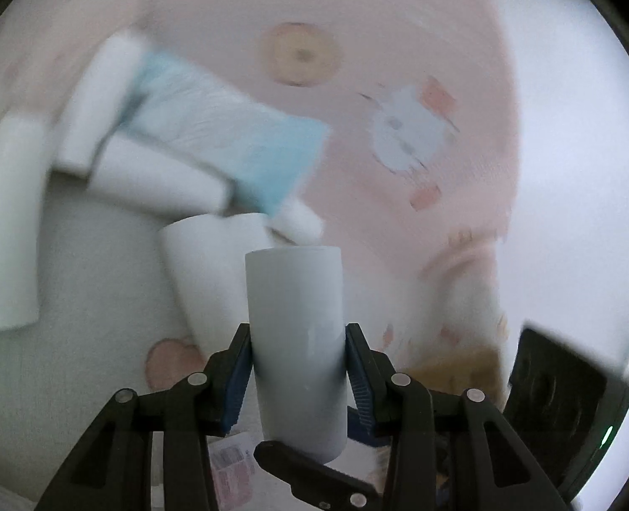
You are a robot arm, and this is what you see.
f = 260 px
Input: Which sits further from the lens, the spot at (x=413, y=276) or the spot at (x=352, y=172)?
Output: spot at (x=413, y=276)
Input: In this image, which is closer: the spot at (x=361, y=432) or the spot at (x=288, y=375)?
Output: spot at (x=288, y=375)
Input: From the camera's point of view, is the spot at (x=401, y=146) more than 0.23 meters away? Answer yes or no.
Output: yes
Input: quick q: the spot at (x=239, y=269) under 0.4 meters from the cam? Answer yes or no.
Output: yes
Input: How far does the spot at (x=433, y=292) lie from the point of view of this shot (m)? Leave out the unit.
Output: 0.610
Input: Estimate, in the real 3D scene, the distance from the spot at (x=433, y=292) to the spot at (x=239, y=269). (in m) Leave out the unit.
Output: 0.565
